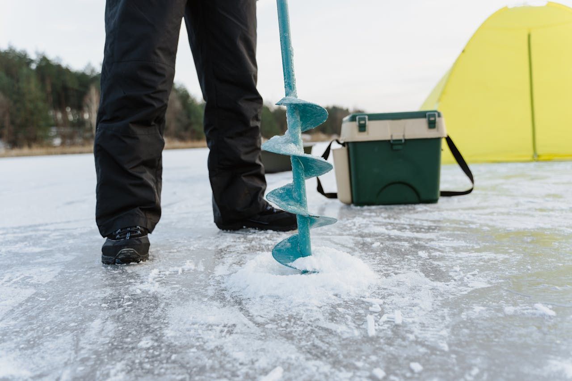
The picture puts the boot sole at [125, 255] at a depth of 1.40 m.
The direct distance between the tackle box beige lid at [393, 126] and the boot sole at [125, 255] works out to 1.08 m.
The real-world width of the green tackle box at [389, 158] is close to 0.42 m.
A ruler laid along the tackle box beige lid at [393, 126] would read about 0.36 m.
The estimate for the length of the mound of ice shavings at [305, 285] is 0.31 m.
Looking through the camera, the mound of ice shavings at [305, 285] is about 1.17 m away.
